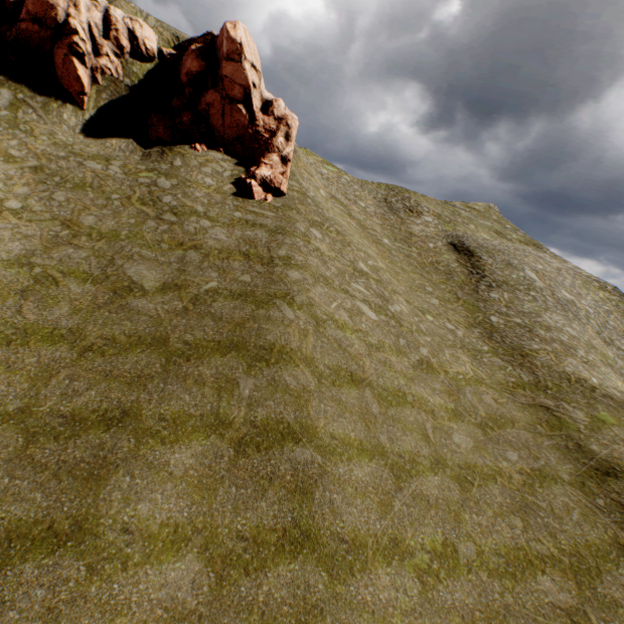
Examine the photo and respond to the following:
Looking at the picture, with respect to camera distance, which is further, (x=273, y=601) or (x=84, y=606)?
(x=273, y=601)

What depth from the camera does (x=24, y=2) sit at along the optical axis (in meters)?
20.3

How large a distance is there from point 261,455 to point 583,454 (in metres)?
16.2

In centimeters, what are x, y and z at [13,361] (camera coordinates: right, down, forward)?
(-1016, 169, 1091)

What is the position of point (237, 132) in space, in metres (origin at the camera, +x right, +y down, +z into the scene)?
(-5.72, -13.72, 24.39)

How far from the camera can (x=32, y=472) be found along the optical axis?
8.92m

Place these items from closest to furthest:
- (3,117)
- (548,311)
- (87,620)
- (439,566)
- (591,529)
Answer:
(87,620)
(439,566)
(591,529)
(3,117)
(548,311)

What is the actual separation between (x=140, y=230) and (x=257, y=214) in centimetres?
692

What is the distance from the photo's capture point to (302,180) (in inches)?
1095

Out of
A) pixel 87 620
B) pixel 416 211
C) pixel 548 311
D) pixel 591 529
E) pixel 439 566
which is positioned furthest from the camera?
pixel 416 211

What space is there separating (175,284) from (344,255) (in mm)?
11360

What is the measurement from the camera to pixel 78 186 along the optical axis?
57.3 feet

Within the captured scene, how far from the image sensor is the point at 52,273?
13772mm

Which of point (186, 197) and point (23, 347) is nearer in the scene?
point (23, 347)

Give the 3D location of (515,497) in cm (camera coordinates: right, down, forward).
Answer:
(843, 767, 1346)

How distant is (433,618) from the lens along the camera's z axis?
921cm

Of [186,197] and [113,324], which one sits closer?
[113,324]

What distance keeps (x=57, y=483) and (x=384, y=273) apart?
70.1 feet

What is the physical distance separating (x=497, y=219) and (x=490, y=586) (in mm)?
63164

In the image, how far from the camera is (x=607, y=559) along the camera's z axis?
11.9 m

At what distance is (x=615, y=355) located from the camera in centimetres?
3008

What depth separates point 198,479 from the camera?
9.81 metres

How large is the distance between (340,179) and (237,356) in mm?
36504
